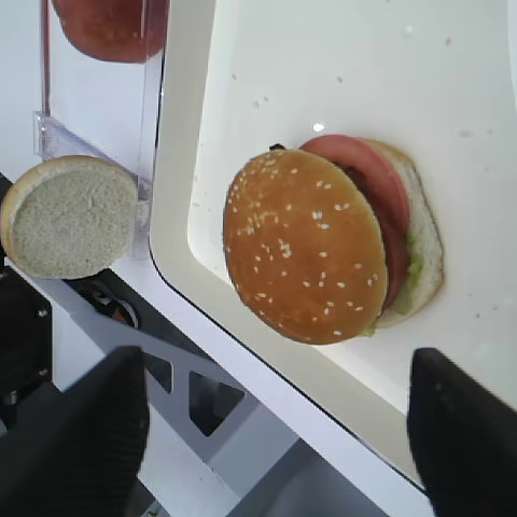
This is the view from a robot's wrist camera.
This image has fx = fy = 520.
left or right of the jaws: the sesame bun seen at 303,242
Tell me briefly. With the gripper as reference, the sesame bun seen at 303,242 sits to the right.
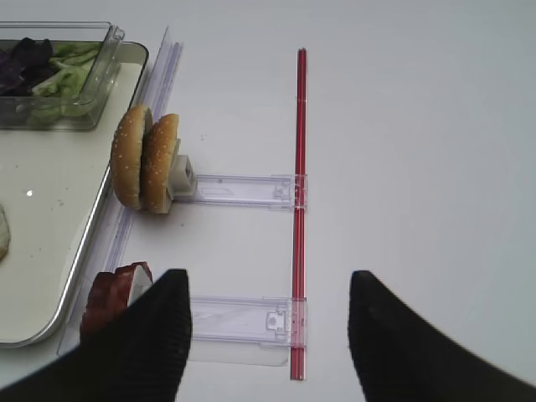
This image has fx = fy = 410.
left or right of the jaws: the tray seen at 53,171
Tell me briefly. With the gripper as reference, the tray seen at 53,171 sits to the left.
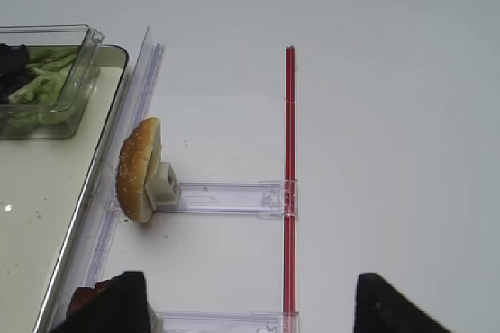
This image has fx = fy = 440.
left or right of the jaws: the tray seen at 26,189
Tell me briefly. With the gripper as reference, the tray seen at 26,189 sits to the left.
